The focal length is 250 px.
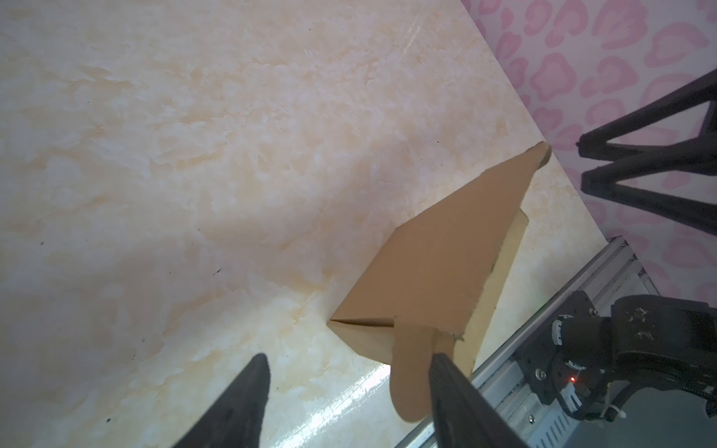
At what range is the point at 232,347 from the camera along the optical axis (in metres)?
0.244

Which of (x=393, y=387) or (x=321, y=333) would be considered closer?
(x=393, y=387)

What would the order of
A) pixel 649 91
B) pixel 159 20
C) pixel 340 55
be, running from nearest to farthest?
pixel 159 20 < pixel 340 55 < pixel 649 91

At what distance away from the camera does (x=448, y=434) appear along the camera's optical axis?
0.082 m

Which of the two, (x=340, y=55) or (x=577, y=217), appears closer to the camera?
(x=340, y=55)

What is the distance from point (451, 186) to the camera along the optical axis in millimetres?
422

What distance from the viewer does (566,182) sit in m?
0.552

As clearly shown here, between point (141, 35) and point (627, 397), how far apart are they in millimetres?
828

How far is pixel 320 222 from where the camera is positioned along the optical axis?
31.7 cm

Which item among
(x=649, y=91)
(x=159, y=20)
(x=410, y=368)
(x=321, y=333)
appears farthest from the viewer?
(x=649, y=91)

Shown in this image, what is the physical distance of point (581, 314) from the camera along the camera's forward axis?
428mm

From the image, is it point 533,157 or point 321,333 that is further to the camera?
point 321,333

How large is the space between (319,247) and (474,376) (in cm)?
25.4

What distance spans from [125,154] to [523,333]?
54.6 centimetres

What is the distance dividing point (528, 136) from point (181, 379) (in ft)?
2.256

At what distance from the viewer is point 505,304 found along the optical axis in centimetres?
38.9

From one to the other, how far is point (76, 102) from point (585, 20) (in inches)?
32.65

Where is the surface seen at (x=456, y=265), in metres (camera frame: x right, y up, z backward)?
(0.056, -0.022, -0.149)

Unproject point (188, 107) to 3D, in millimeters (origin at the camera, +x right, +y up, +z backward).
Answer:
(-205, 132, -298)

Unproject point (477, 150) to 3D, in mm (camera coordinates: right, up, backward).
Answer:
(218, 127, -475)

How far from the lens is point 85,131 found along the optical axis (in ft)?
0.824

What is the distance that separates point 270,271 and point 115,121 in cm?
22.6

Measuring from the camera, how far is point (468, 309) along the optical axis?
0.374ft
